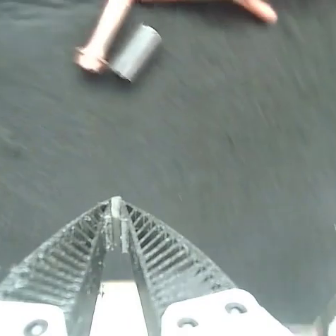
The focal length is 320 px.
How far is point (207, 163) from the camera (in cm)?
23.3
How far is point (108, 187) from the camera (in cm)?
23.3
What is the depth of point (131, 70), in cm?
21.1
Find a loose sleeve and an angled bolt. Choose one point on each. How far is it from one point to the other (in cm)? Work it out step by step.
Loose sleeve: at (137, 52), depth ≈ 20.7 cm
Angled bolt: at (102, 39), depth ≈ 19.9 cm
Offset in the image plane ≈ 2.2 cm
Depth offset = 20.7 − 19.9 = 0.8 cm
Distance = √(offset in the image plane² + depth offset²) = √(2.2² + 0.8²) = 2.3 cm
